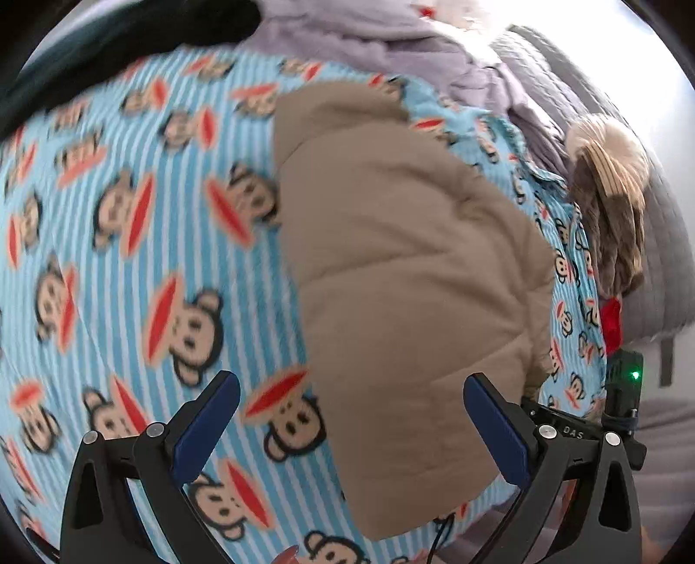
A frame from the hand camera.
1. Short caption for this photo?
Gripper above fabrics on a bed
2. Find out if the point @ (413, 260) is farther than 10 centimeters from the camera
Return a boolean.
true
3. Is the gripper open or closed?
The gripper is open.
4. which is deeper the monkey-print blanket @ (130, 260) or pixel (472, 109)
pixel (472, 109)
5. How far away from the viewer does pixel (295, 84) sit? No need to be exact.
29 centimeters
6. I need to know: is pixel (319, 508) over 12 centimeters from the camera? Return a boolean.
true
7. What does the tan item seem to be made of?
Soft, wrinkled fabric
